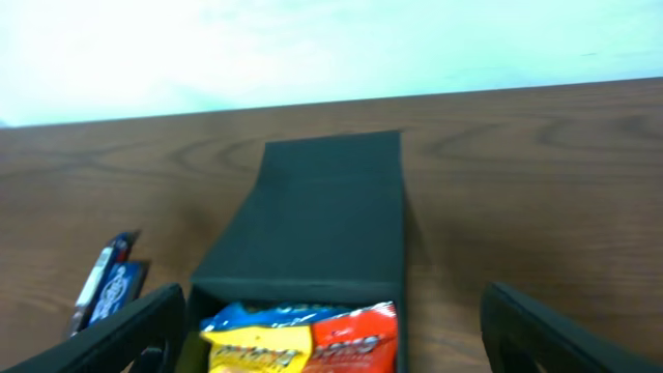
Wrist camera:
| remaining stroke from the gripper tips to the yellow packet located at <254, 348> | 0.146 metres |
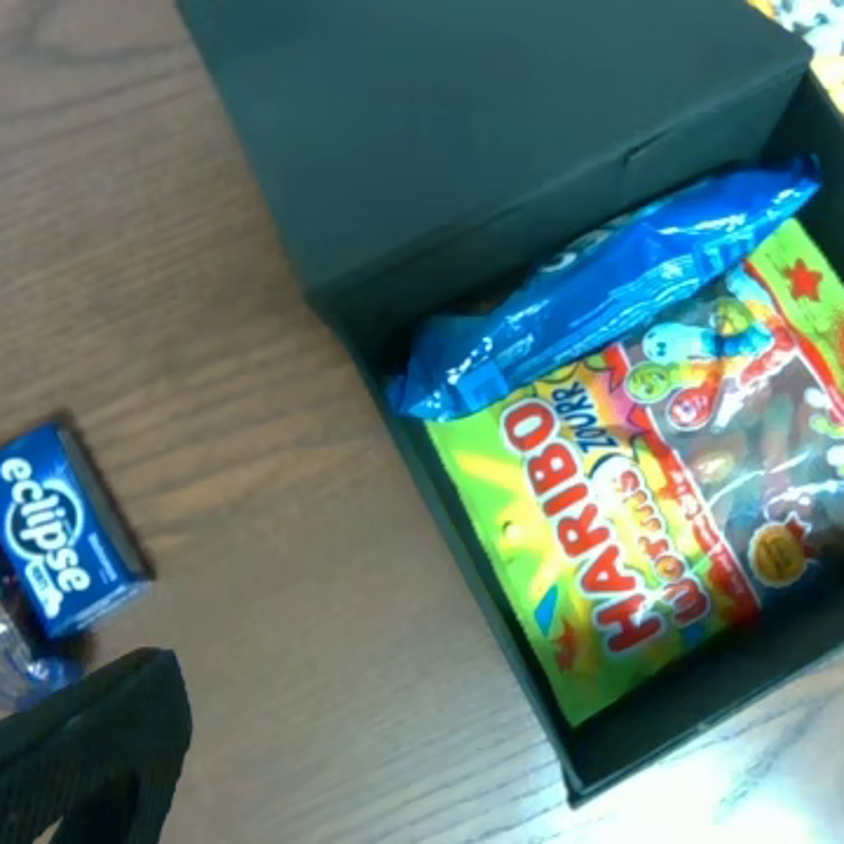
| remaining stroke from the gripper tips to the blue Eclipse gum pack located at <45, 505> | 0.184 metres |
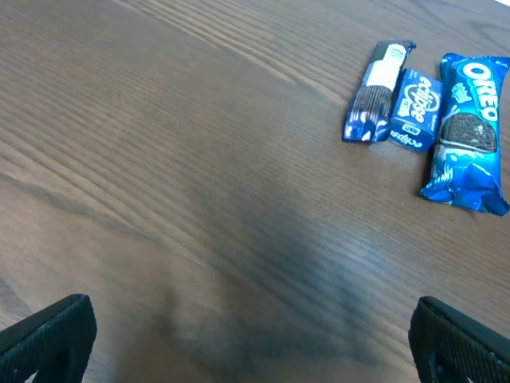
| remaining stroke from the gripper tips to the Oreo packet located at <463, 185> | 0.138 metres |
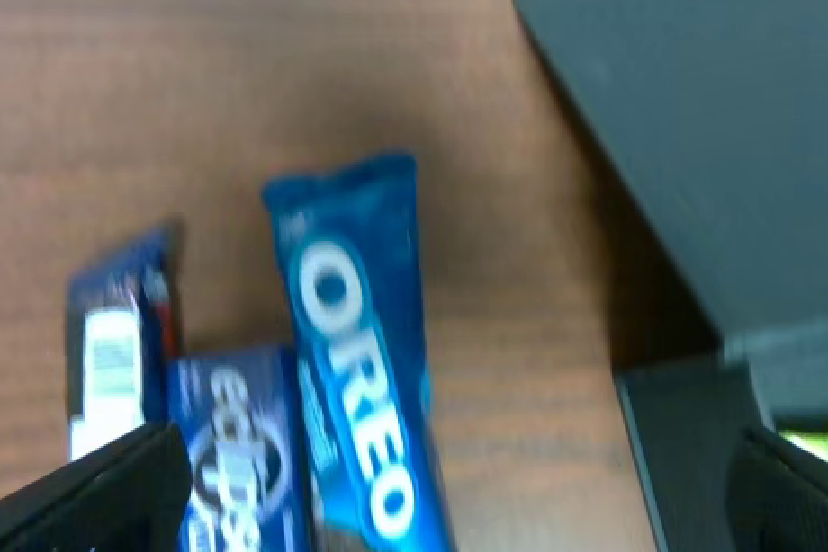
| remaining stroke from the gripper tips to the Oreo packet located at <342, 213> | 0.102 metres |
